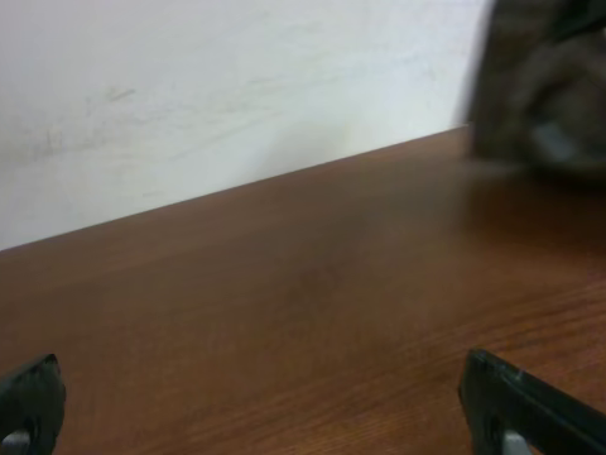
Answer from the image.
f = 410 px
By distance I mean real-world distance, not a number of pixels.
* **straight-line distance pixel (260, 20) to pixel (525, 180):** 39.1 centimetres.
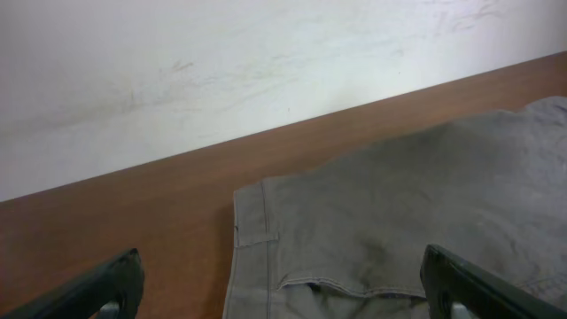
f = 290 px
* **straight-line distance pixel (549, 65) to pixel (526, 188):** 55.0 centimetres.
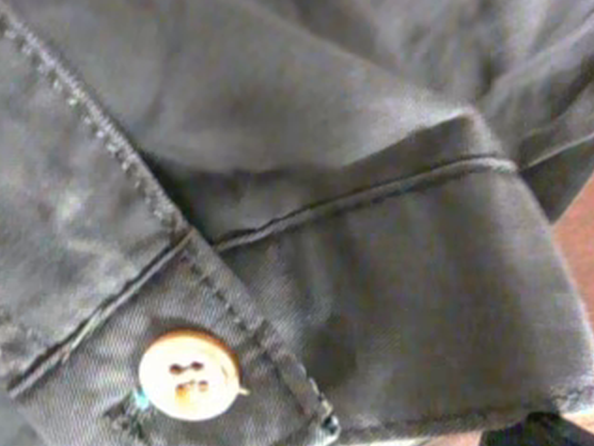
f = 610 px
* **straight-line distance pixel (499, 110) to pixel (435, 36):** 3.0 centimetres.
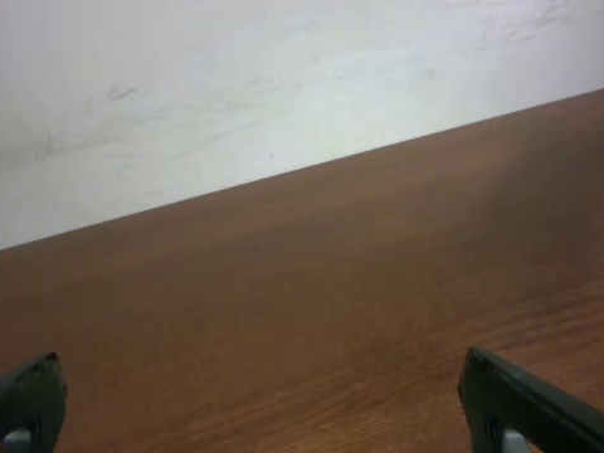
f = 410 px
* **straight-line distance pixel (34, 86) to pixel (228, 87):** 25.0 centimetres.
